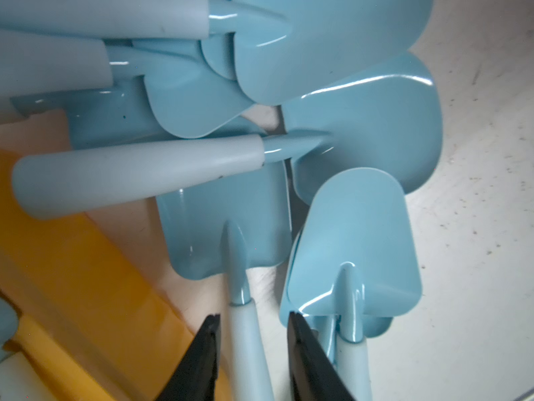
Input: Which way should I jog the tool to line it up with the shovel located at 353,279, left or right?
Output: right
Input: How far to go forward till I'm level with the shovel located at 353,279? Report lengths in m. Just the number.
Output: 0.039
